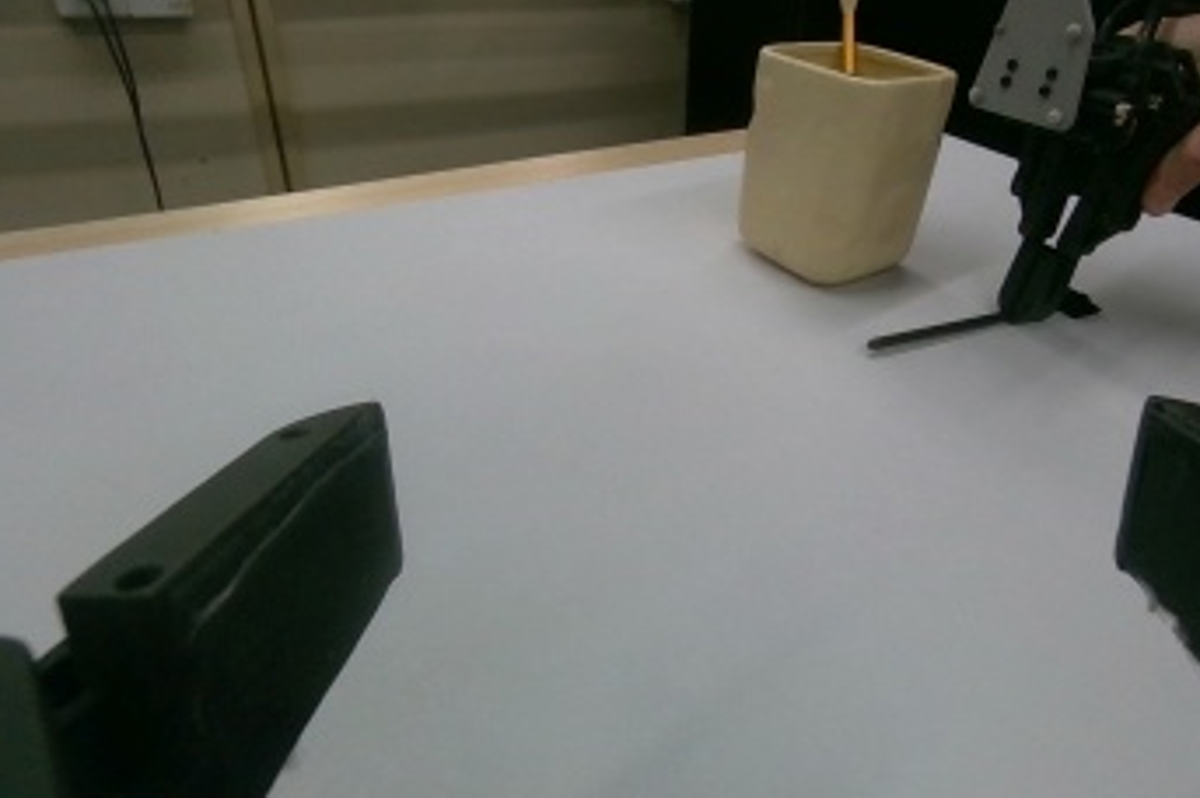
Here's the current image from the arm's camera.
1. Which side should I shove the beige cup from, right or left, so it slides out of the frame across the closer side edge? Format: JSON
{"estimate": "left"}
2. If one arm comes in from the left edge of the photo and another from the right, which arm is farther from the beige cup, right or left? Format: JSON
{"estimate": "left"}
